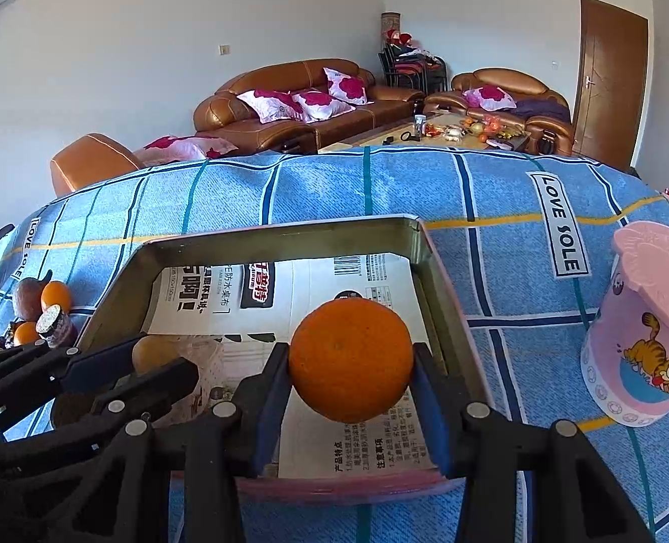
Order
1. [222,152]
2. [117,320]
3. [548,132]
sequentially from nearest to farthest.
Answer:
[117,320] < [222,152] < [548,132]

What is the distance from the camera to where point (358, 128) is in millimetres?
2215

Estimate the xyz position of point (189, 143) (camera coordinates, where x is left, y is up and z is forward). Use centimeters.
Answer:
(67.7, 59.1, 123.1)

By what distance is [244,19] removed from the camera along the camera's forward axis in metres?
1.945

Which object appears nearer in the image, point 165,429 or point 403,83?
point 165,429

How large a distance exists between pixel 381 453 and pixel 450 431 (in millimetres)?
67

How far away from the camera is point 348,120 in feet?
7.054

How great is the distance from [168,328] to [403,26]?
4.486 m

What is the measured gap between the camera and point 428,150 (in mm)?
240

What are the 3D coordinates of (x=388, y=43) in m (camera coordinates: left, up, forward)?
(-0.627, 2.767, 2.947)

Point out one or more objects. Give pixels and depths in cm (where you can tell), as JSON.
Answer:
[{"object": "blue checked tablecloth", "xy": [495, 236], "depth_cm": 20.2}, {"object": "pink lidded cartoon cup", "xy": [661, 326]}]

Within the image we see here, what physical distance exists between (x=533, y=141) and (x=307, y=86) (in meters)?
2.110

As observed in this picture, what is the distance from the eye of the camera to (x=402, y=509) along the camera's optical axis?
0.101m

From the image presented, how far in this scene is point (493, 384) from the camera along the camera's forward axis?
0.467 feet

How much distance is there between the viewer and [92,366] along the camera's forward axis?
10.7 cm

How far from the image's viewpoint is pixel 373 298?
0.196m

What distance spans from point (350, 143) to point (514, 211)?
139.1 centimetres

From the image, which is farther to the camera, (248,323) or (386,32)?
(386,32)
